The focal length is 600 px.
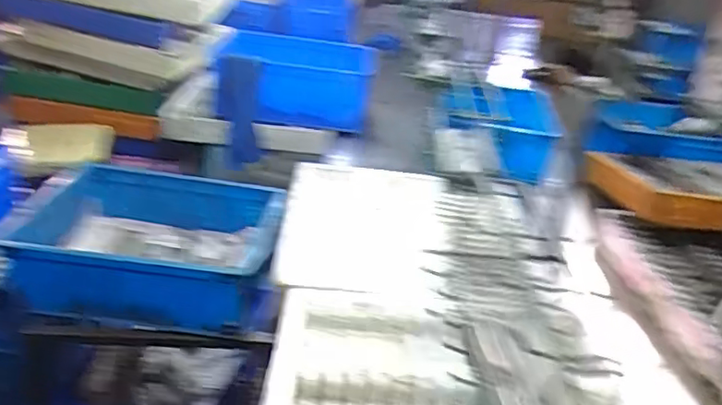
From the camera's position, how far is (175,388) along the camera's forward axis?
1444 mm

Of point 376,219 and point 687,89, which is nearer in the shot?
point 376,219

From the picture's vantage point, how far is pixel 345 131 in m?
1.91

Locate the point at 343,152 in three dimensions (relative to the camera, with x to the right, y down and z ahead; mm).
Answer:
(-54, -158, 1916)

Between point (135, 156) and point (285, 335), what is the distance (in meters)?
1.19

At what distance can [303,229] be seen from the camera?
57.34 inches

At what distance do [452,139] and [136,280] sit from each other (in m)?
0.66

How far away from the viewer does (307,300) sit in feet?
3.50

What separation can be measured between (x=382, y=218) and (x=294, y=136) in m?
0.60

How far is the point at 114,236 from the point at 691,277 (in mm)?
1326

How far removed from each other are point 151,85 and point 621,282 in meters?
1.51

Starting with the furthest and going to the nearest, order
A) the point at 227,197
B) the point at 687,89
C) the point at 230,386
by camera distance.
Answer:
the point at 687,89 → the point at 230,386 → the point at 227,197

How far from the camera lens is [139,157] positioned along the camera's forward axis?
6.510ft

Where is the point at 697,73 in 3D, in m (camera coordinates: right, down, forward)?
(1.141, -0.438, 2.013)

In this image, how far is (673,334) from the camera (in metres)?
1.17

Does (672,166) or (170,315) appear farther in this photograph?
(672,166)

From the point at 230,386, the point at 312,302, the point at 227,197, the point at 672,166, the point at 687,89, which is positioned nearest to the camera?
the point at 312,302

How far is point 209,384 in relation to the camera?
1606 millimetres

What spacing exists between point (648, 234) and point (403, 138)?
76.3 centimetres

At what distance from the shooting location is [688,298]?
1198mm

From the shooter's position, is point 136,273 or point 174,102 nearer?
point 136,273

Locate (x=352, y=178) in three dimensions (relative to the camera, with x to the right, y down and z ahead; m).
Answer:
(-0.022, -0.059, 1.495)

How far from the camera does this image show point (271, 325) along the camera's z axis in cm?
116.7
